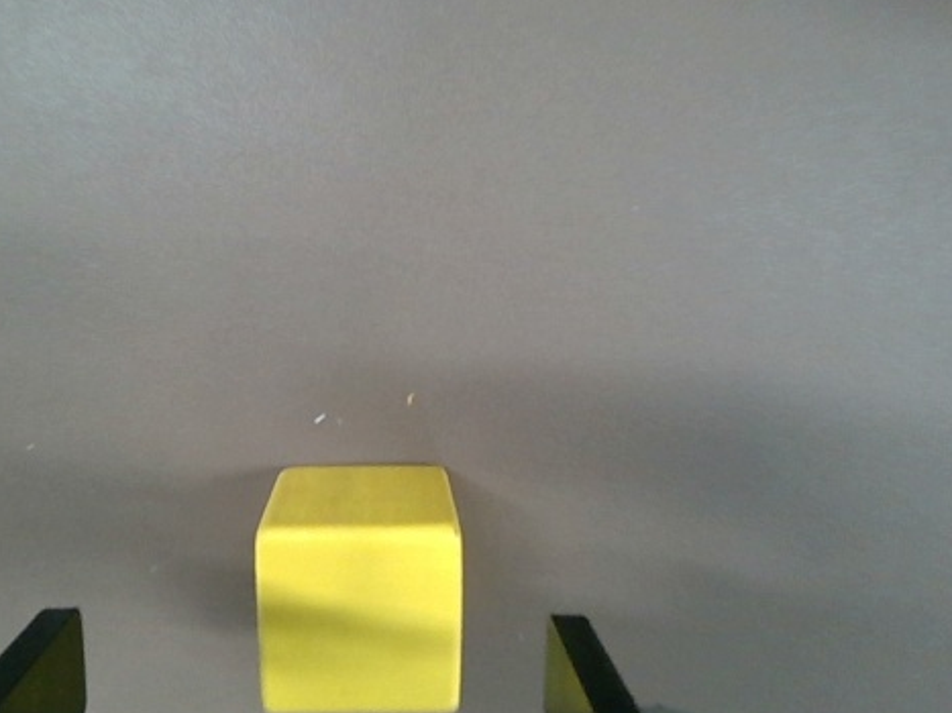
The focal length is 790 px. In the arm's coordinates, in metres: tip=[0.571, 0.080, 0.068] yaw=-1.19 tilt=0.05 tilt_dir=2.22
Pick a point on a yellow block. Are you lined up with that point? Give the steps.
Yellow block: at (357, 542)
Where the gripper would land: (330, 595)
Gap right in the image ≈ 0.006 m
Gap up in the image ≈ 0.013 m
Image right, in the arm's axes = (cos(yaw), sin(yaw)) = (cos(-1.19), sin(-1.19)) = (0.372, -0.928)
Image up, in the arm's axes = (-sin(yaw), cos(yaw)) = (0.928, 0.372)
Move = gap right × image right + gap up × image up = 0.006 × (0.372, -0.928) + 0.013 × (0.928, 0.372) = (0.014, -0.001) m
New position = tip + move = (0.571, 0.080) + (0.014, -0.001) = (0.585, 0.079) m
Length of the move = √(0.014² + (-0.001)²) = 0.014 m
Lined up (within 0.02 m)? 0.014 < 0.02, so yes
